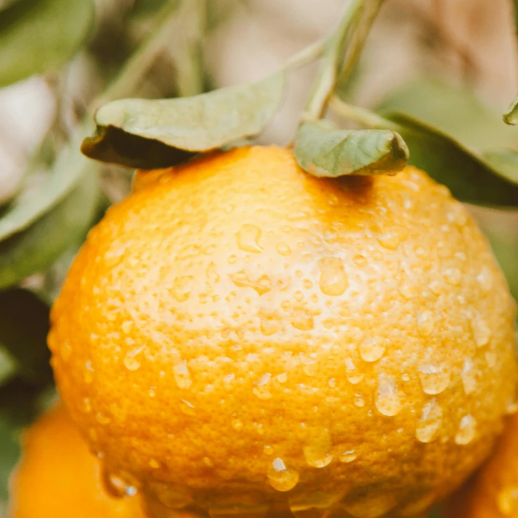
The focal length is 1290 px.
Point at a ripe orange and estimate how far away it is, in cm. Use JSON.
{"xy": [288, 342], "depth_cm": 18.4}
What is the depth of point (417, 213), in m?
0.199
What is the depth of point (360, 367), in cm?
18.5
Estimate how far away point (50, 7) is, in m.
0.241
